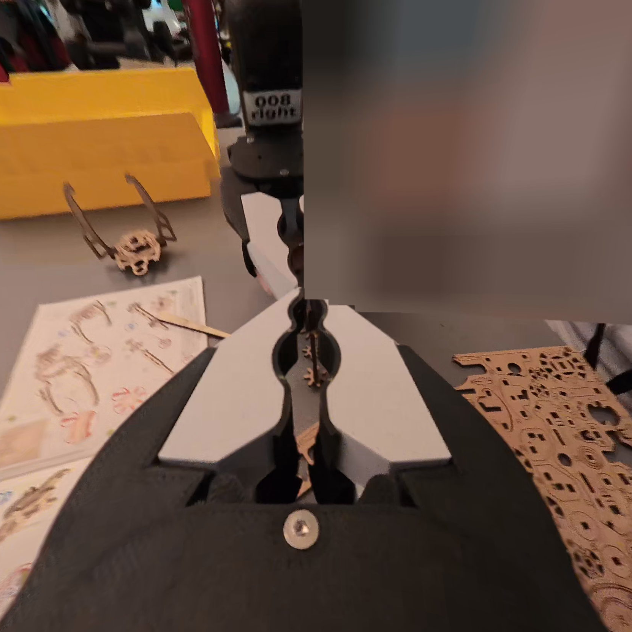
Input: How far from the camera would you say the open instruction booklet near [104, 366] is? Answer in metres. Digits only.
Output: 0.232
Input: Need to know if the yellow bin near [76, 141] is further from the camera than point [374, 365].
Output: Yes.
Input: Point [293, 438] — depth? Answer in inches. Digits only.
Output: 7.8
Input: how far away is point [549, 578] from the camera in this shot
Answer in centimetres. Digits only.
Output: 4.8
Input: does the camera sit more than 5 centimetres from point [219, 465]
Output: Yes.
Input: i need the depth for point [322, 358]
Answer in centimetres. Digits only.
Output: 11.1
